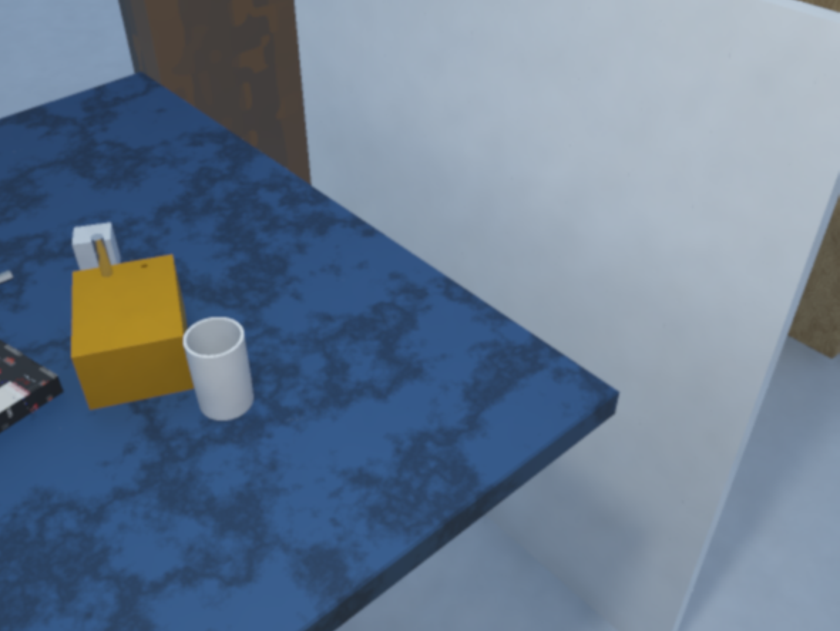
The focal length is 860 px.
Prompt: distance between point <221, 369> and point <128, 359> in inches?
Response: 3 inches.

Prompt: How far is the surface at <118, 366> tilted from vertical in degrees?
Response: 0 deg.

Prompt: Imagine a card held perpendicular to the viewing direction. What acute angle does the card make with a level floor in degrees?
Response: 49 deg.

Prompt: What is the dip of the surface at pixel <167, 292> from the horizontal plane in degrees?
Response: 0 deg.

